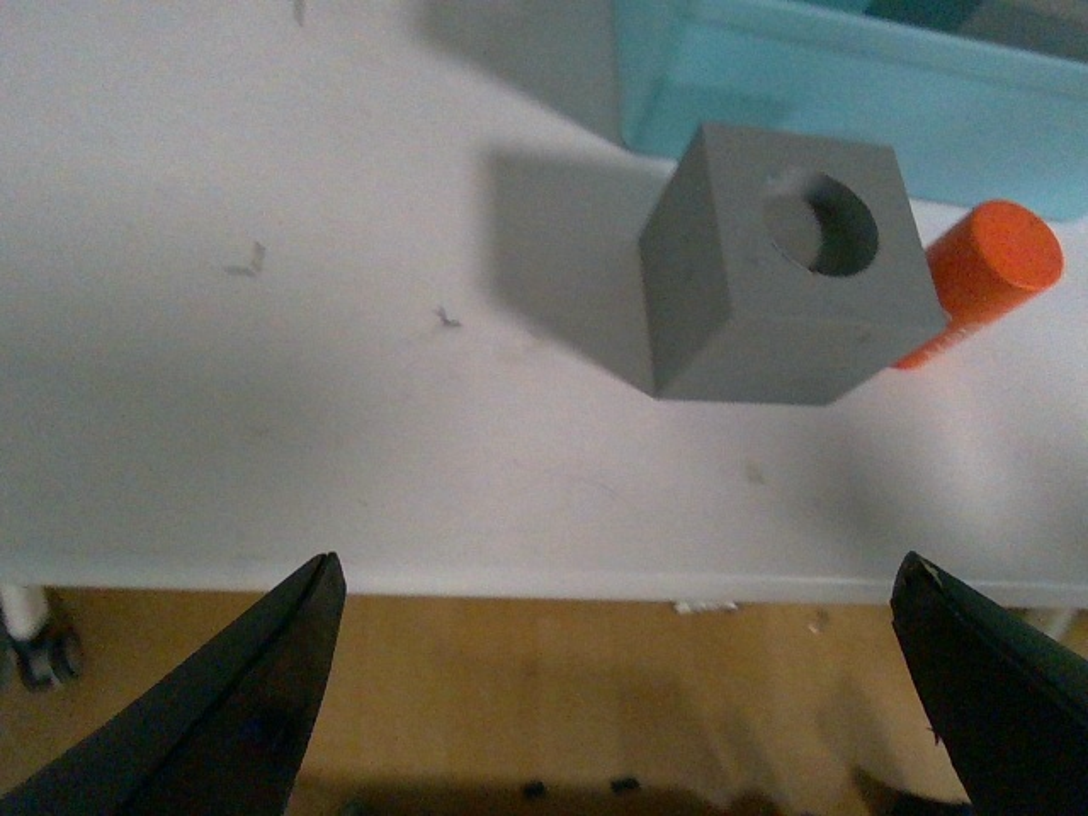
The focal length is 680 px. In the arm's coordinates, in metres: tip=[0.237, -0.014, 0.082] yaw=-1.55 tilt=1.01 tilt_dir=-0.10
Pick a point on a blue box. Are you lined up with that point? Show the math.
Blue box: at (983, 119)
Where the gripper would land, going straight down: (470, 684)
Offset right in the picture: about 0.223 m
Offset up in the picture: about 0.253 m
Picture right, in the arm's axes = (cos(yaw), sin(yaw)) = (cos(-1.55), sin(-1.55)) = (0.021, -1.000)
Picture up, in the arm's axes = (-sin(yaw), cos(yaw)) = (1.000, 0.021)
Move = offset right * picture right + offset up * picture up = 0.223 * (0.021, -1.000) + 0.253 * (1.000, 0.021) = (0.258, -0.218) m
Target = tip + move = (0.237, -0.014) + (0.258, -0.218) = (0.495, -0.232) m
Distance to move = sqrt(0.258^2 + (-0.218)^2) = 0.338 m
Lined up (within 0.02 m)? 0.338 >= 0.02, so no
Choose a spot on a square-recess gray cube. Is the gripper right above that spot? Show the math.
Square-recess gray cube: at (787, 281)
Where the gripper would land, going straight down: (470, 684)
Offset right in the picture: about 0.097 m
Offset up in the picture: about 0.131 m
Picture right, in the arm's axes = (cos(yaw), sin(yaw)) = (cos(-1.55), sin(-1.55)) = (0.021, -1.000)
Picture up, in the arm's axes = (-sin(yaw), cos(yaw)) = (1.000, 0.021)
Move = offset right * picture right + offset up * picture up = 0.097 * (0.021, -1.000) + 0.131 * (1.000, 0.021) = (0.133, -0.094) m
Target = tip + move = (0.237, -0.014) + (0.133, -0.094) = (0.370, -0.108) m
Distance to move = sqrt(0.133^2 + (-0.094)^2) = 0.163 m
Lined up (within 0.02 m)? 0.163 >= 0.02, so no
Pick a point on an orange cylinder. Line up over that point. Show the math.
Orange cylinder: at (998, 255)
Where the gripper would land, going straight down: (470, 684)
Offset right in the picture: about 0.195 m
Offset up in the picture: about 0.160 m
Picture right, in the arm's axes = (cos(yaw), sin(yaw)) = (cos(-1.55), sin(-1.55)) = (0.021, -1.000)
Picture up, in the arm's axes = (-sin(yaw), cos(yaw)) = (1.000, 0.021)
Move = offset right * picture right + offset up * picture up = 0.195 * (0.021, -1.000) + 0.160 * (1.000, 0.021) = (0.164, -0.192) m
Target = tip + move = (0.237, -0.014) + (0.164, -0.192) = (0.401, -0.206) m
Distance to move = sqrt(0.164^2 + (-0.192)^2) = 0.253 m
Lined up before the move (within 0.02 m)? 0.253 >= 0.02, so no
